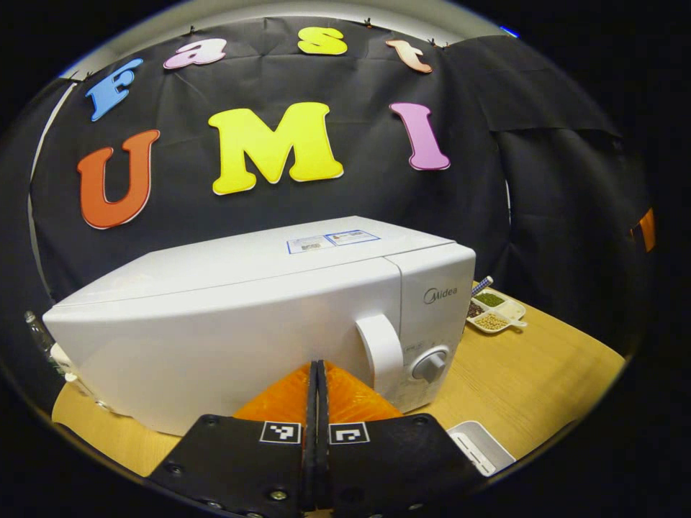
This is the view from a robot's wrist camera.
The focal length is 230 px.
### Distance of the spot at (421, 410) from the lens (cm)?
Close to 22.6 cm.

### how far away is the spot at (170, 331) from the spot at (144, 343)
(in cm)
That's roughly 3.2 cm.

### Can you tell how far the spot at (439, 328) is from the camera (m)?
0.170 m or so.

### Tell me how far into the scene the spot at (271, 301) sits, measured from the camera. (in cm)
I'd estimate 12.0 cm.

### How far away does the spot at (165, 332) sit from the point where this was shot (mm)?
Roughly 104 mm.

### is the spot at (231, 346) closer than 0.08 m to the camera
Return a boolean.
false

